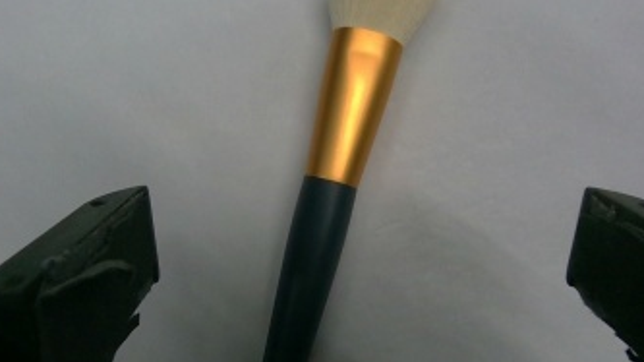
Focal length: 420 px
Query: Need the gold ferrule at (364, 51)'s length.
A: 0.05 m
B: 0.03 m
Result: A
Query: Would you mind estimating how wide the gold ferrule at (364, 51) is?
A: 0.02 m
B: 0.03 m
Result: A
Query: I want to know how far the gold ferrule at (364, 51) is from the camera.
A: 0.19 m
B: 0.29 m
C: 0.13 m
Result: C
